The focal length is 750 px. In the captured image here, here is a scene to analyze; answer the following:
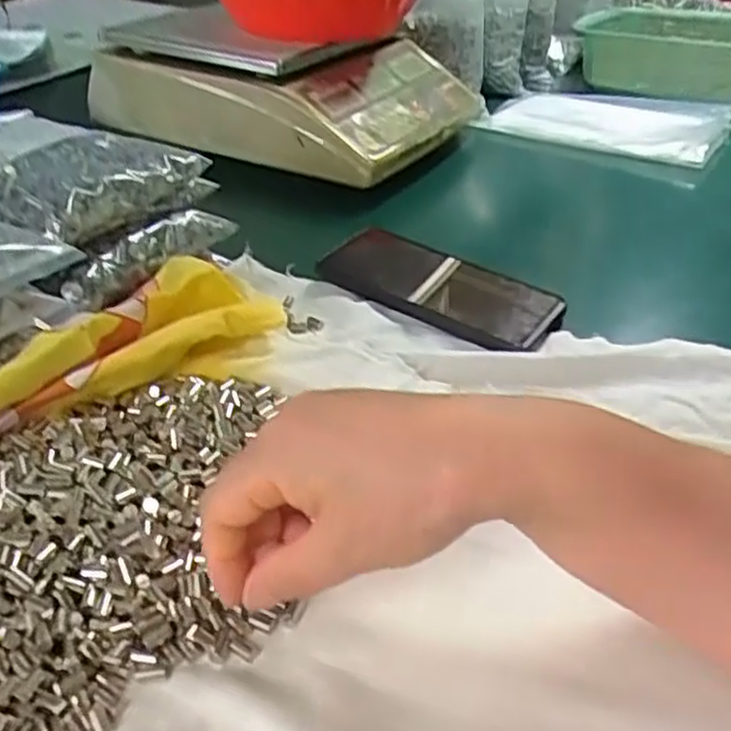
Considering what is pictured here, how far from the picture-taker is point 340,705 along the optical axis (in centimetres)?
26.8

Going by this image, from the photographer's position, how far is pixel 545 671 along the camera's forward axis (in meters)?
0.285

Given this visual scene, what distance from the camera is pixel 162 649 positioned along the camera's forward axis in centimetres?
28.5

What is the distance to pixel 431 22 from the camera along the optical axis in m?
0.826

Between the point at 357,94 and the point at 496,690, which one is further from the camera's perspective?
the point at 357,94

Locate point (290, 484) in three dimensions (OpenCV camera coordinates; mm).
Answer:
(-25, 40, 250)

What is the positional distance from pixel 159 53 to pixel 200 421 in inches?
17.32

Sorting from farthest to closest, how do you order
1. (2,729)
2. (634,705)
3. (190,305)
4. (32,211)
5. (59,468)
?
(190,305) > (32,211) > (59,468) > (634,705) > (2,729)

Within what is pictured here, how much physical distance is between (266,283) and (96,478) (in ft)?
0.728

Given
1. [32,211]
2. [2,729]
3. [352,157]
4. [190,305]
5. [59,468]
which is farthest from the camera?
[352,157]

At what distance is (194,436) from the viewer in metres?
0.376

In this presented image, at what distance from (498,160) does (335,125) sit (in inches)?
10.02

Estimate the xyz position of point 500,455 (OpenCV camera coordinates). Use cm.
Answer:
(4.3, 2.9, 24.1)

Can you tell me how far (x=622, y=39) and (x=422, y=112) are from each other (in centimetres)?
37.3

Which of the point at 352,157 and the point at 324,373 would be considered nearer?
the point at 324,373

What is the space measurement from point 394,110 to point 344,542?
55.0 centimetres

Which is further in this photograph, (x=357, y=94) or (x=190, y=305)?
(x=357, y=94)

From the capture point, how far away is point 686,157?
2.488 feet

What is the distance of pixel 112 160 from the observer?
0.455 metres

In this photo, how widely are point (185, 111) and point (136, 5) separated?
73.7 centimetres

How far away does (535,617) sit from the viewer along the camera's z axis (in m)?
0.303

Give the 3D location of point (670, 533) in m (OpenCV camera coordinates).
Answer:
(0.100, 0.055, 0.247)

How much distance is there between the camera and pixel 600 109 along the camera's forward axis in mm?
863
